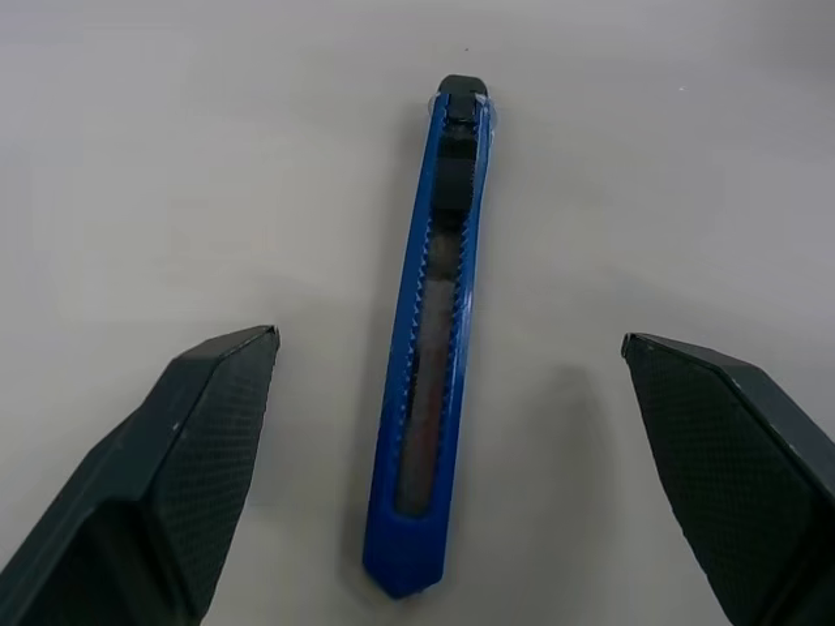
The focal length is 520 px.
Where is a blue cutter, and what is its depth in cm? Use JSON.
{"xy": [410, 498], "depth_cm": 9.4}
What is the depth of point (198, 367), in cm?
7.2
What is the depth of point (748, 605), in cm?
6.4
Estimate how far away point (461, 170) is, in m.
0.122
